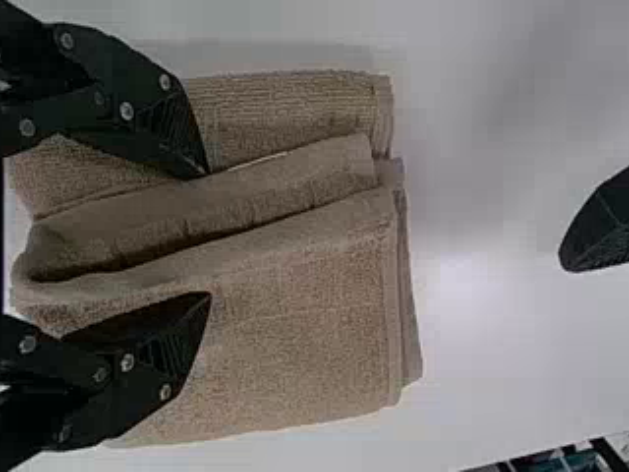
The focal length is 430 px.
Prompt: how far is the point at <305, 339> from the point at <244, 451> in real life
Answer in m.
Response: around 0.176 m

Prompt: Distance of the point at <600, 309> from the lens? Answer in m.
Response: around 0.369 m

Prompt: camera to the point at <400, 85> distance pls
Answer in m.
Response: around 0.229 m

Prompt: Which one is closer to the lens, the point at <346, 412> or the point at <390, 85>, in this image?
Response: the point at <390, 85>

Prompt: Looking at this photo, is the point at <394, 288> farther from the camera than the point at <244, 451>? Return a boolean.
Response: false

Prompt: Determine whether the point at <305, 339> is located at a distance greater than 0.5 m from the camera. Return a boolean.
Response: false

